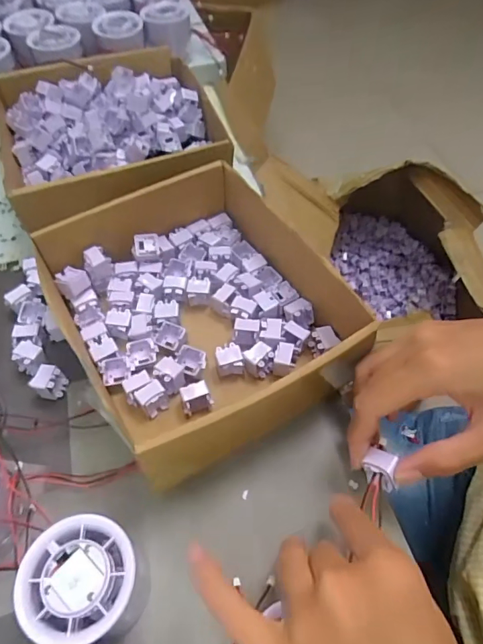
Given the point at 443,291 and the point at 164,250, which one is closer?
the point at 164,250

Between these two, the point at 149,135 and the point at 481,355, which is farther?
the point at 149,135

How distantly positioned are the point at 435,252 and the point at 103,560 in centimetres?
99.1

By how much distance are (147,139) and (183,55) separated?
0.208 m

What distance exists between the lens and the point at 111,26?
50.8 cm

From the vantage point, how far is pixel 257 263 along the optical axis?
0.383 metres

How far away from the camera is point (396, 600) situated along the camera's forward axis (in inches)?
6.35

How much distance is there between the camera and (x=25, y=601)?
0.711 feet

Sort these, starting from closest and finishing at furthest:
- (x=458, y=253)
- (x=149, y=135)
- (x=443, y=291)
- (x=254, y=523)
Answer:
(x=254, y=523)
(x=149, y=135)
(x=458, y=253)
(x=443, y=291)

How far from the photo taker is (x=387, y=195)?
1051mm

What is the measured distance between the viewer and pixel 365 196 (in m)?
1.046

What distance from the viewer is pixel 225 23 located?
151.3 cm

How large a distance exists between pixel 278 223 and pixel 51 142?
0.261 metres

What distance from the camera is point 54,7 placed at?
1.753 ft

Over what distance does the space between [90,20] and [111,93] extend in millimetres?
128

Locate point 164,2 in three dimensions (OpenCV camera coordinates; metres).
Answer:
(-0.093, -0.386, 0.538)

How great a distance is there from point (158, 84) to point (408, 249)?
74.1 centimetres

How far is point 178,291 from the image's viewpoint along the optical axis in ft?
1.205

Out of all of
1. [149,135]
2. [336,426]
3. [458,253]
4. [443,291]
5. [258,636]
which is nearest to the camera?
[258,636]

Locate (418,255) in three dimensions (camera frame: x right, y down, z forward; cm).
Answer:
(41.2, -15.3, 103.3)

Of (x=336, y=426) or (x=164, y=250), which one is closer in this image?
(x=336, y=426)

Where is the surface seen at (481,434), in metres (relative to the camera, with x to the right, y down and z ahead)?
(0.129, 0.060, 0.238)

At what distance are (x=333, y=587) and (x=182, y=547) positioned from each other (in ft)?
0.444
